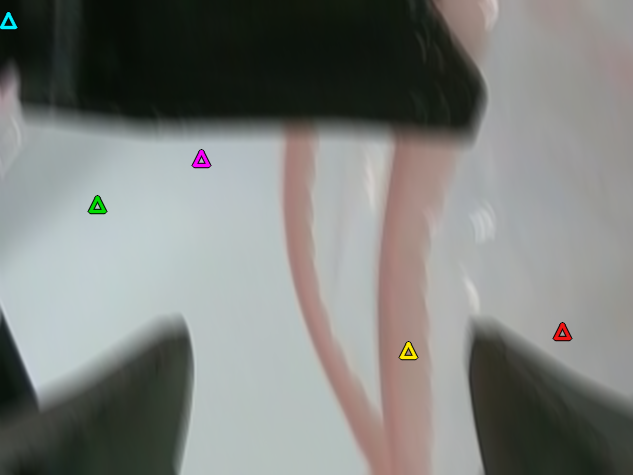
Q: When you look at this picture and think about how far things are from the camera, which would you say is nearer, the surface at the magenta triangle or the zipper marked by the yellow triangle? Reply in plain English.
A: Closer: the zipper marked by the yellow triangle
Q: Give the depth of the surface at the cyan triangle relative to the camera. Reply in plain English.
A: Its depth is about 11.3 cm.
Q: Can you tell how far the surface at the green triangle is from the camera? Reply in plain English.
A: The surface at the green triangle sits about 46.8 cm away.
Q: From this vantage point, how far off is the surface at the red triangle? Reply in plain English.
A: Its depth is about 33.3 cm.
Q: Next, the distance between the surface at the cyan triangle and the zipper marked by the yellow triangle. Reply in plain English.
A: Approximately 28.0 cm.
